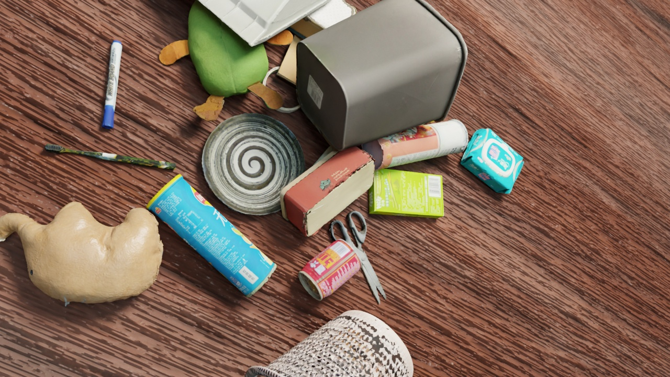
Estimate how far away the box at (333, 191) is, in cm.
82.5
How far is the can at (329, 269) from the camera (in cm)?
81.9
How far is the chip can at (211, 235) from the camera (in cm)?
75.2
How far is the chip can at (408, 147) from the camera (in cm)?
92.5
